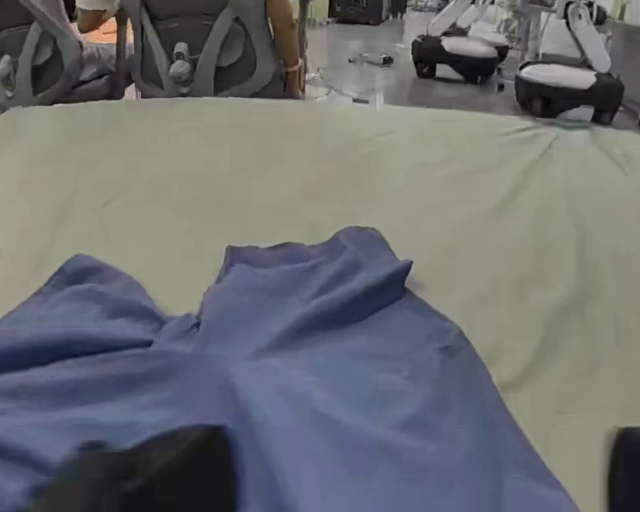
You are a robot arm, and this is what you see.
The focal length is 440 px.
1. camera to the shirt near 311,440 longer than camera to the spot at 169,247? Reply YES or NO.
NO
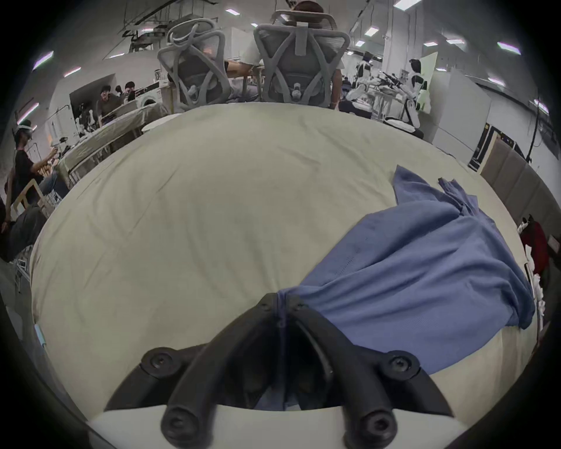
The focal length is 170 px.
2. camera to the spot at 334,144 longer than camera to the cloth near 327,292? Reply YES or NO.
YES
